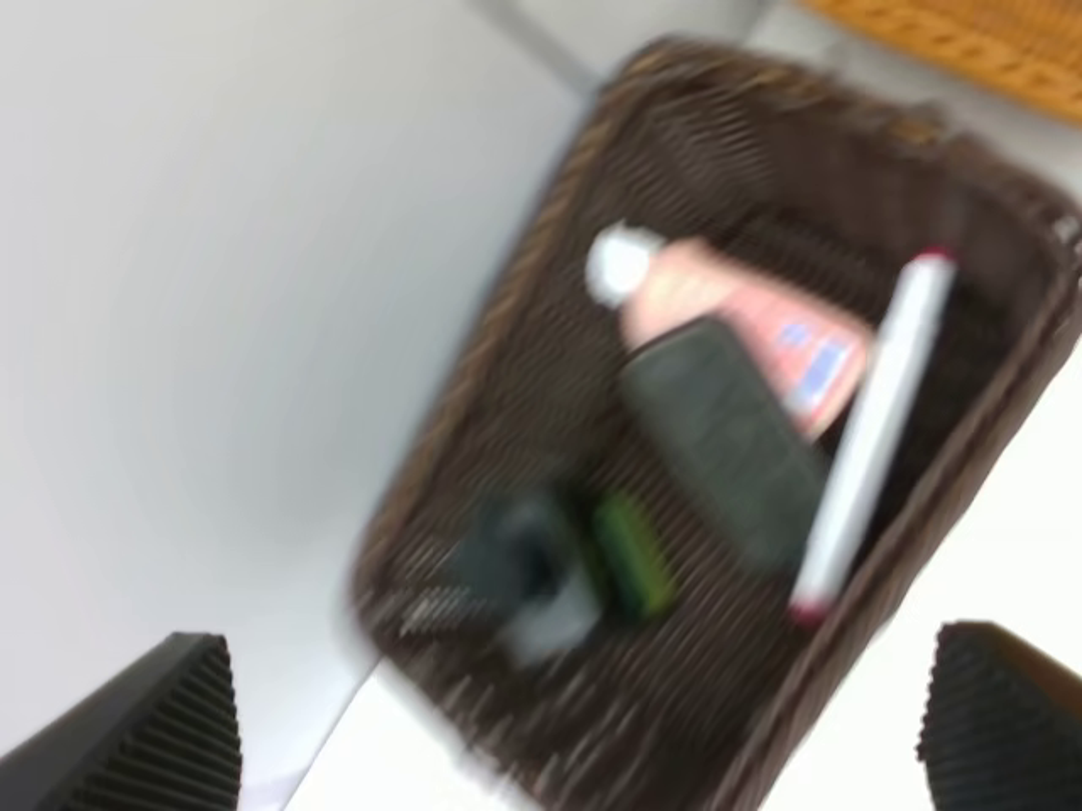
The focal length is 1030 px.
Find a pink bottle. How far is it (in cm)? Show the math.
Pixel: (808, 347)
Edges: (589, 257), (855, 387)
Size in the image = √((855 − 589)² + (387 − 257)²) = 296 px
True size ≈ 12.7 cm
Distance from the camera = focal length × true size / size in the image = 1030 × 12.7 / 296 = 44.2 cm
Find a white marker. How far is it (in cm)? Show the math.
Pixel: (910, 325)
Edges: (845, 429), (894, 446)
Size in the image = √((894 − 845)² + (446 − 429)²) = 52 px
True size ≈ 2.1 cm
Distance from the camera = focal length × true size / size in the image = 1030 × 2.1 / 52 = 41.6 cm
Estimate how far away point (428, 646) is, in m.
0.469
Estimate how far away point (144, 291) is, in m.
0.358
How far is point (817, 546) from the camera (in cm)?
42.9
